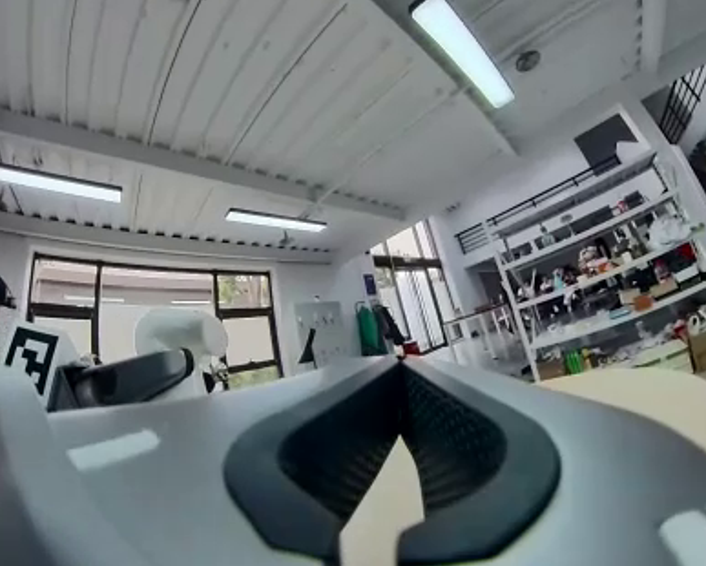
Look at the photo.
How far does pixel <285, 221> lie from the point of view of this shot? about 9.5 ft
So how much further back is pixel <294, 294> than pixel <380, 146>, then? about 7.4 ft
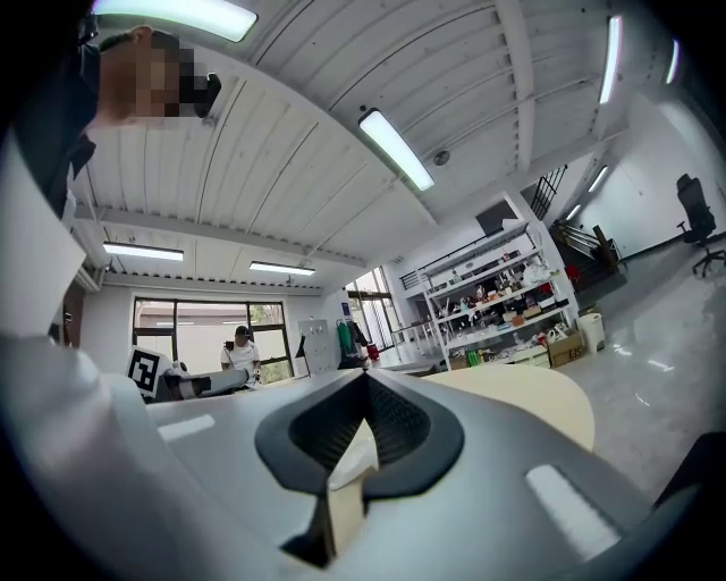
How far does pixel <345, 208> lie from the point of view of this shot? about 7.4 ft
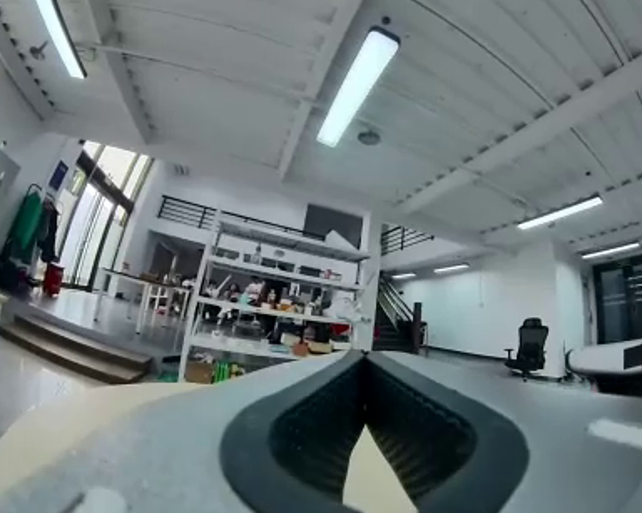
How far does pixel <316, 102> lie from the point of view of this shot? about 6.0 ft
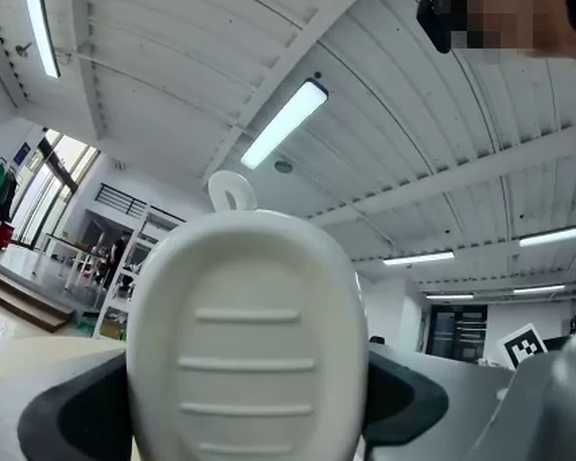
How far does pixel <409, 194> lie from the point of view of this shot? about 7.5 ft
